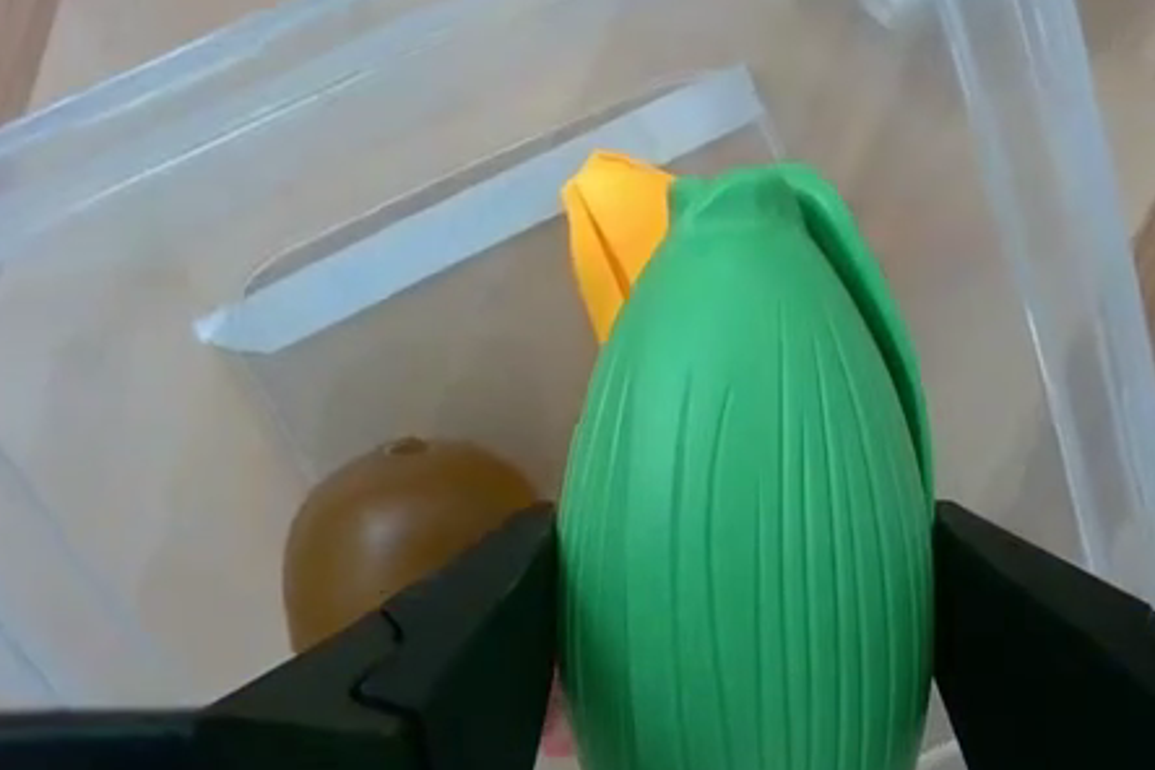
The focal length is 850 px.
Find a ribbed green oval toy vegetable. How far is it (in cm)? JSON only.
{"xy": [750, 479], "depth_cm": 8.8}
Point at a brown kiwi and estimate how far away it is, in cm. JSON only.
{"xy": [420, 495], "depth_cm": 14.4}
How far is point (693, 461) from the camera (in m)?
0.089
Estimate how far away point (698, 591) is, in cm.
8.6
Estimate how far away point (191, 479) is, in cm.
17.8
